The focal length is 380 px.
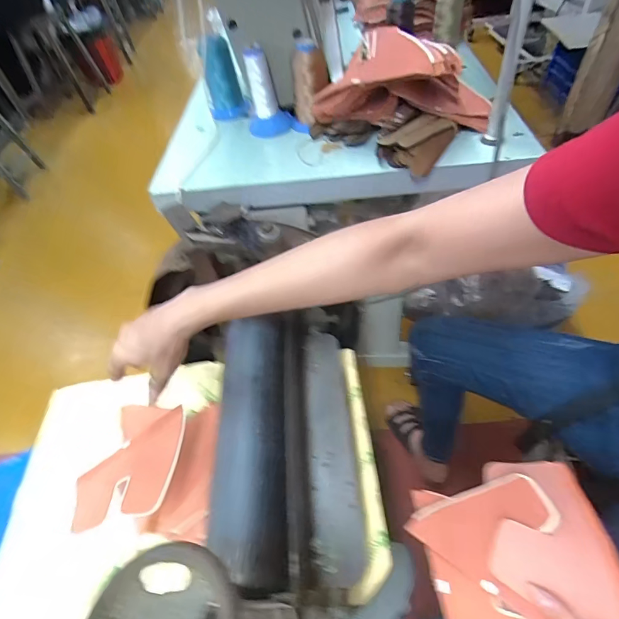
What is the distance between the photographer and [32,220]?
199.7cm

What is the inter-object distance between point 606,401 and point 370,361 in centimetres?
64.3

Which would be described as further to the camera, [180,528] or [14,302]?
[14,302]

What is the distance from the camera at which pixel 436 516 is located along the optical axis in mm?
372

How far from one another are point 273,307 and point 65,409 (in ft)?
1.599

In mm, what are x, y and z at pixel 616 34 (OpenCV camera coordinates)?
(1062, -951, 1330)

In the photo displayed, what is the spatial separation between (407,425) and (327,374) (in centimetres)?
56.6

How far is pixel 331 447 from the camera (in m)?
0.457

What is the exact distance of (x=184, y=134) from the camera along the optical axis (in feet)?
2.167

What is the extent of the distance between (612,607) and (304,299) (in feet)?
1.179

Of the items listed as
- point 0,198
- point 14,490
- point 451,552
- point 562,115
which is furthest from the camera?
point 0,198

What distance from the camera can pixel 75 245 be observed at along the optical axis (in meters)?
2.145

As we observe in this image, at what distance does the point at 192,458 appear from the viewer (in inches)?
19.57

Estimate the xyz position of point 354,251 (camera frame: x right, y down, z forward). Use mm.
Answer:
(38, -49, 325)

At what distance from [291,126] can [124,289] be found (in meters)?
1.775

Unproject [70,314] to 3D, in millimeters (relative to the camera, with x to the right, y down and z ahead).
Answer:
(-1007, 20, 1618)

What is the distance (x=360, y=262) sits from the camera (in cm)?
32.6

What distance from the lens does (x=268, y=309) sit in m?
0.361

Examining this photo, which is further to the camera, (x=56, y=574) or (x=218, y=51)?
(x=218, y=51)

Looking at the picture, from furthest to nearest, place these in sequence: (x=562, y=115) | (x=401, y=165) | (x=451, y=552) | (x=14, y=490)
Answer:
(x=562, y=115), (x=14, y=490), (x=401, y=165), (x=451, y=552)

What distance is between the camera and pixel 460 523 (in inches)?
14.28

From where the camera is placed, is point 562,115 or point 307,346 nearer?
point 307,346

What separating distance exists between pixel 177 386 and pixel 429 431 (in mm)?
542
